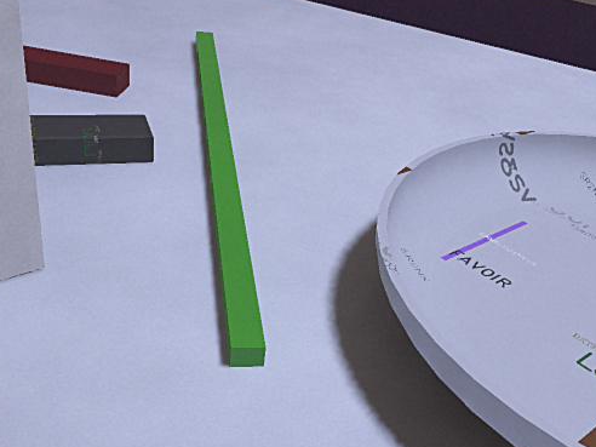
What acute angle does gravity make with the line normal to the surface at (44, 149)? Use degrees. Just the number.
90

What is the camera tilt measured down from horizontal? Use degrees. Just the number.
30

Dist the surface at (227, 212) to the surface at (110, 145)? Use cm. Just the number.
6.2

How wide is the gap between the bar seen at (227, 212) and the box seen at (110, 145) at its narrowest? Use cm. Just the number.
2.1

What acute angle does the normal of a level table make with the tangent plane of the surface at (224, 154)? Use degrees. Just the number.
90

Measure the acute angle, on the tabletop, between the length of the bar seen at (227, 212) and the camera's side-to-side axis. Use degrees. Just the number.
82

